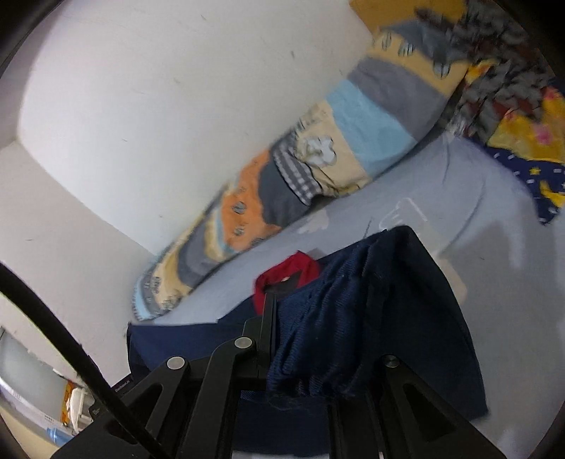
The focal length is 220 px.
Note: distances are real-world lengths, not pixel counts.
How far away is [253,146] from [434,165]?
82.8 cm

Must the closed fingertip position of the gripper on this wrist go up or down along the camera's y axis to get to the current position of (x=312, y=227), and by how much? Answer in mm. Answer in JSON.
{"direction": "up", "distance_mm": 74}

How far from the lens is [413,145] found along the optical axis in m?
0.350

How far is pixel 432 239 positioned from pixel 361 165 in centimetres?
22.3

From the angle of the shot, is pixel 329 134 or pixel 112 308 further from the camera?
pixel 112 308

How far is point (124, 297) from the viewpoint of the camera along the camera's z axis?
3.503 feet

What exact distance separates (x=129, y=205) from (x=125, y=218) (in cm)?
11.7

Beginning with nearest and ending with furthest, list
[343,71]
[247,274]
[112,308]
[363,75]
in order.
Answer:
[363,75] → [247,274] → [343,71] → [112,308]

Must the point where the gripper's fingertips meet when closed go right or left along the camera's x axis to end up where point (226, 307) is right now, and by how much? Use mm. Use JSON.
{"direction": "left", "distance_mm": 155}

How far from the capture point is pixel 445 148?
0.315 metres

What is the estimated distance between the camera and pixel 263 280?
509mm

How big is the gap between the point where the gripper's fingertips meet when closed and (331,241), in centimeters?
33.4

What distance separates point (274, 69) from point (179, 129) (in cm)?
52.2

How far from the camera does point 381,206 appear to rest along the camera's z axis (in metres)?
0.386

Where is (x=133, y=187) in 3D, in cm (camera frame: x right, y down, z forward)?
(-86.2, -32.7, 104.4)

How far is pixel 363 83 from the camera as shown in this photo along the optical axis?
0.390 meters

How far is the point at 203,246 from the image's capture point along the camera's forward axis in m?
0.692

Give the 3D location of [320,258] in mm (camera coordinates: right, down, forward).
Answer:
(84, 32, 434)

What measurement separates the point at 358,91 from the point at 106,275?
5.050 ft

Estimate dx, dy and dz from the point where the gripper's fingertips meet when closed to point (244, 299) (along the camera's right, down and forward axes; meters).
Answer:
(-0.090, 0.111, 0.412)

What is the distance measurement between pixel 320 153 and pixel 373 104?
0.564 feet

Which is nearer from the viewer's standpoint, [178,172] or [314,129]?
[314,129]

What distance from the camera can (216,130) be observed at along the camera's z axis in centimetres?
89.3

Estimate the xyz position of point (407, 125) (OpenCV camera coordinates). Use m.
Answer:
(0.251, -0.230, 0.323)

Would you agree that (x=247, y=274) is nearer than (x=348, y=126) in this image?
No

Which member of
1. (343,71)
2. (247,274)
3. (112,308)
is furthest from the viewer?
(112,308)

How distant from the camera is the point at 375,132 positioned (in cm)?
37.4
